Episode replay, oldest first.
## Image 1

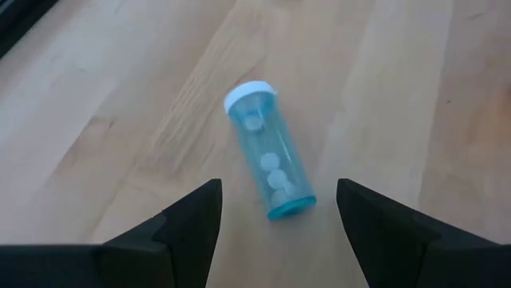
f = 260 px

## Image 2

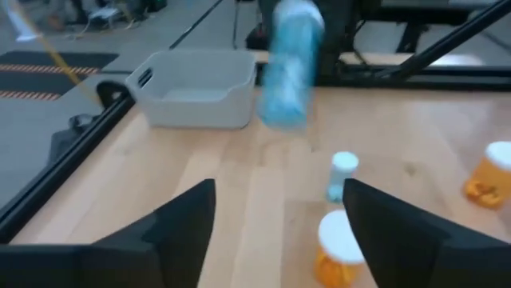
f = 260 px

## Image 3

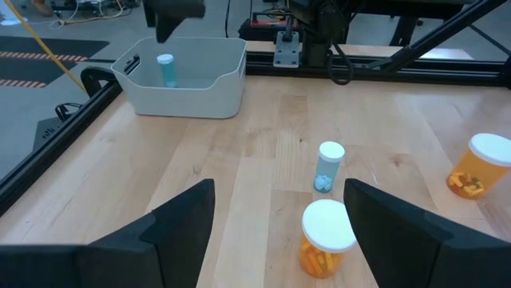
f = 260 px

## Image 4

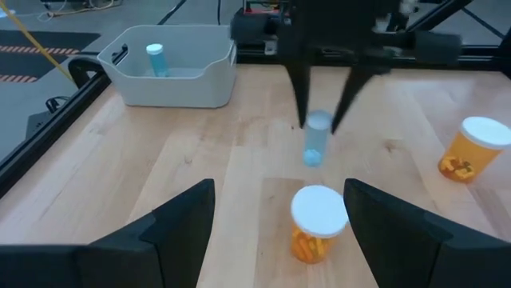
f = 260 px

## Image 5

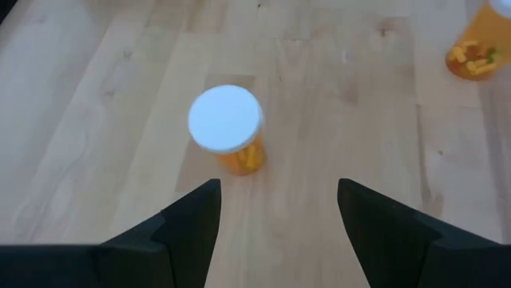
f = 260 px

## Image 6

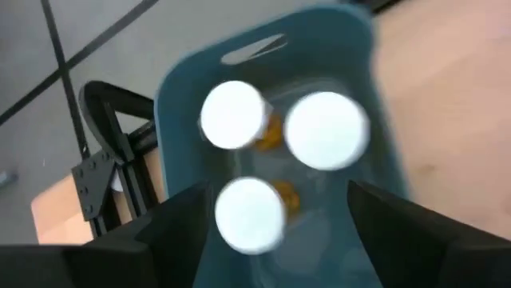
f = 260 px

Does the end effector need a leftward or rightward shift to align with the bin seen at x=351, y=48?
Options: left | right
right
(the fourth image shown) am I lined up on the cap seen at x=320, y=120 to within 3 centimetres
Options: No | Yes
No
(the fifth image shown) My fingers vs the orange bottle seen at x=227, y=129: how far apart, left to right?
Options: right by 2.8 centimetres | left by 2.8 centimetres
left by 2.8 centimetres
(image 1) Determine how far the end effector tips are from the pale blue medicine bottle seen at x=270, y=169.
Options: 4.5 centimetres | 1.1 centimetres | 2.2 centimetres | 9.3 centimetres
1.1 centimetres
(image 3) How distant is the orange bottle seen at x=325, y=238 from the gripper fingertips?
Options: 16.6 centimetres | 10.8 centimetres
10.8 centimetres
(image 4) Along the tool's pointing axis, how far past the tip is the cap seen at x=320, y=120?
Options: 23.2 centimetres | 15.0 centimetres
15.0 centimetres
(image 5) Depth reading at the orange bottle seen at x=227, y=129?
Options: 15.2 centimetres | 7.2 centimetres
15.2 centimetres
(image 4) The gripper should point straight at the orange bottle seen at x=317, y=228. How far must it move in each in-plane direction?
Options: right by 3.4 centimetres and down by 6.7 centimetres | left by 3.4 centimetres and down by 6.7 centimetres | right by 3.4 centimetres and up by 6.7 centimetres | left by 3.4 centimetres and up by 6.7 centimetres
right by 3.4 centimetres and down by 6.7 centimetres
